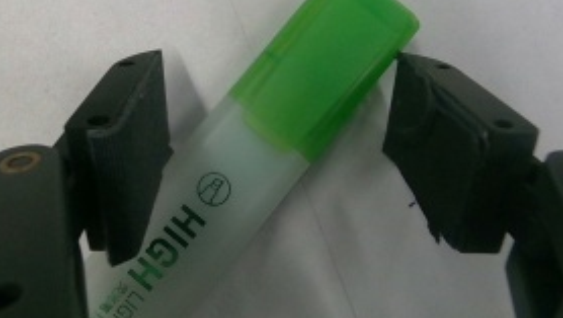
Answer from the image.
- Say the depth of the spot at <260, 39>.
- about 4.1 inches
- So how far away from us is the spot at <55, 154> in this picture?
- about 2.6 inches
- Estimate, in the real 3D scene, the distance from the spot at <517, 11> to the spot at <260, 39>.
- about 2.5 inches
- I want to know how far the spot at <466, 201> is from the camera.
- about 2.8 inches
